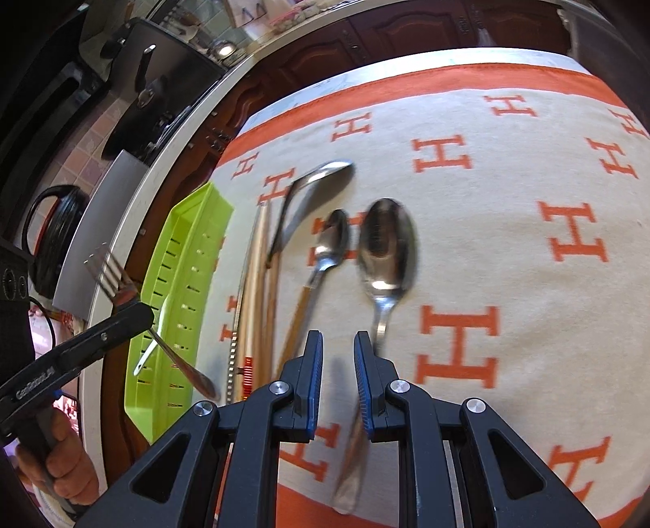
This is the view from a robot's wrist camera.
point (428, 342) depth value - 13 centimeters.
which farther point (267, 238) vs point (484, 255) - Point (267, 238).
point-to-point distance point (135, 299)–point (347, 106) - 31 centimeters.
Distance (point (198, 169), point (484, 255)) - 61 centimeters.
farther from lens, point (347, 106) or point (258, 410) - Point (347, 106).
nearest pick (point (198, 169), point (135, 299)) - Point (135, 299).
